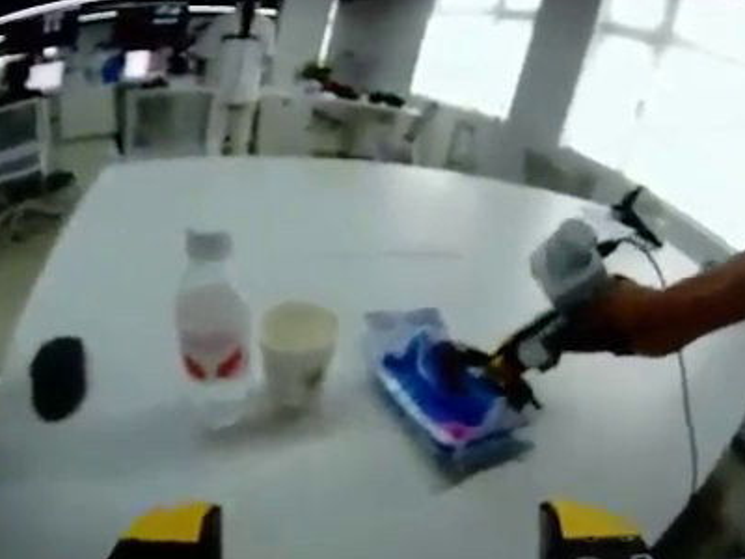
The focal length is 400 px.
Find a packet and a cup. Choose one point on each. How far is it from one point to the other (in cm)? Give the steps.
Packet: pixel (447, 394), depth ~ 37.8 cm
Cup: pixel (298, 353), depth ~ 30.0 cm
Difference across the image ~ 13.5 cm
Depth difference = 37.8 - 30.0 = 7.8 cm
Straight-line distance = sqrt(difference across the image**2 + depth difference**2) = sqrt(13.5**2 + 7.8**2) = 15.6 cm
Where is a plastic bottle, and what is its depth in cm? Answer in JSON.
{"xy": [213, 338], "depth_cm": 25.3}
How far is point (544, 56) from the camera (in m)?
2.55
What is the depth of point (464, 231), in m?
0.83
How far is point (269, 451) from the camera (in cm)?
31.3
